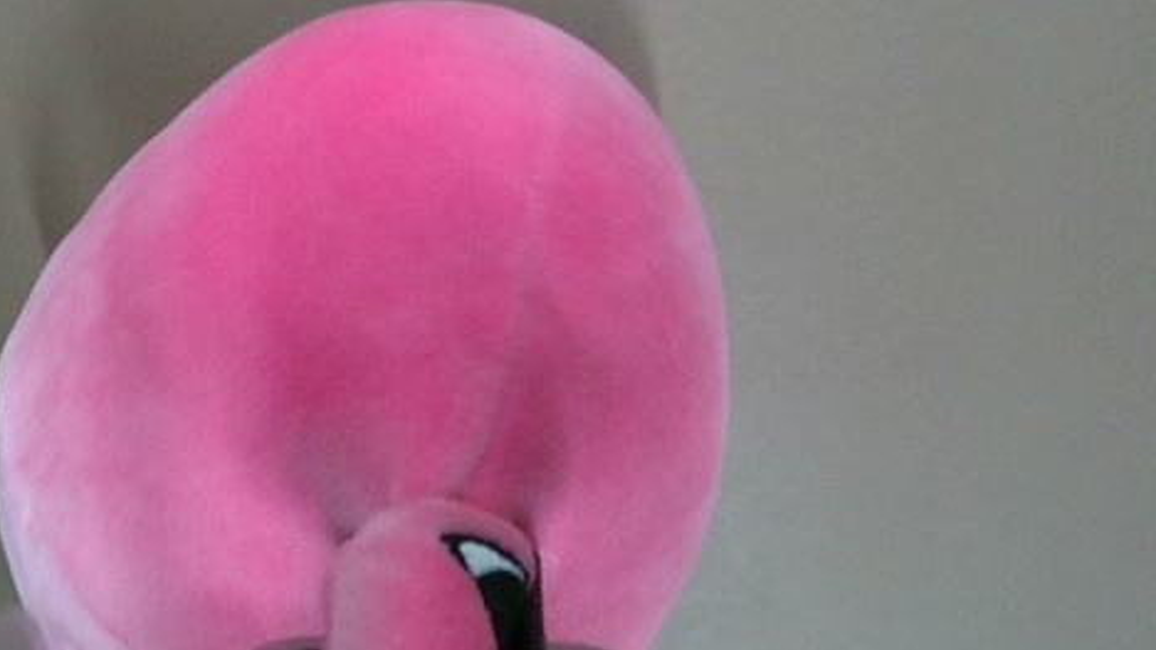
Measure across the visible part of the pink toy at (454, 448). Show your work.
True size ≈ 13.9 cm
Endpoints: (101, 196), (670, 602)
Apparent size = √((670 - 101)² + (602 - 196)²) = 699 px
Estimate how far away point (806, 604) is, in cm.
30.3
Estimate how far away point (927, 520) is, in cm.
29.0
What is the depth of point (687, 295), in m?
0.209
